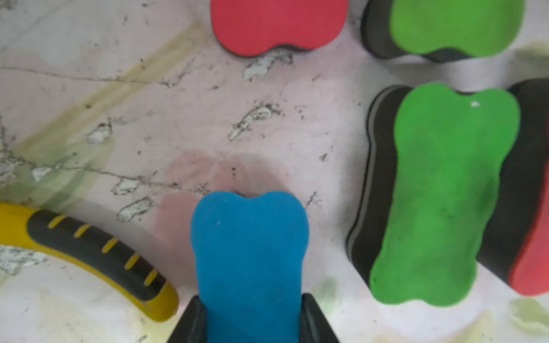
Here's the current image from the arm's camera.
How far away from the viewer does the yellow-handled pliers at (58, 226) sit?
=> 9.0 cm.
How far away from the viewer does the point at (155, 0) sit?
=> 8.5 cm.
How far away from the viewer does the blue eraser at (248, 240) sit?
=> 8.6 cm.
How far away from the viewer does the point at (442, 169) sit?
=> 9.2 cm.
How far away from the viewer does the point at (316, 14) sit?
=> 7.3 cm.
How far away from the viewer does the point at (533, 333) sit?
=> 13.9 cm.
